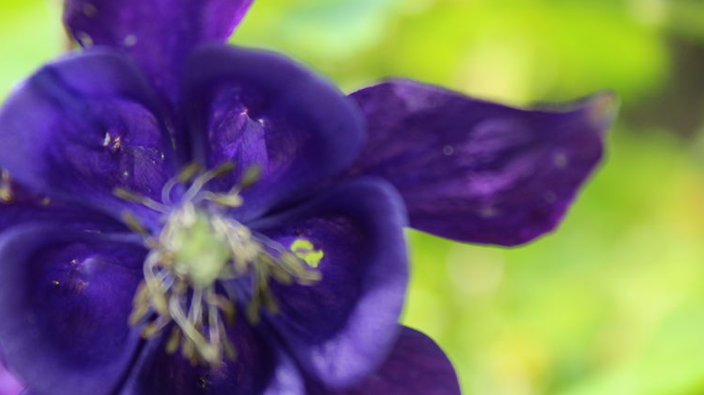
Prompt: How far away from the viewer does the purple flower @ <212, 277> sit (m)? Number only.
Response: 0.113

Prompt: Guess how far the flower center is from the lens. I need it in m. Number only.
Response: 0.113

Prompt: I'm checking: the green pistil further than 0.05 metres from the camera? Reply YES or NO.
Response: YES

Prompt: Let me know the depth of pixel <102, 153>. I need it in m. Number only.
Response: 0.116

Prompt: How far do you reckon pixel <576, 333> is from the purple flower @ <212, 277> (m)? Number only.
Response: 0.074

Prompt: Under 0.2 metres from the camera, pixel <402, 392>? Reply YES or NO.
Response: YES

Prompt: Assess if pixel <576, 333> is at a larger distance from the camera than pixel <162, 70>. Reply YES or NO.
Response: YES

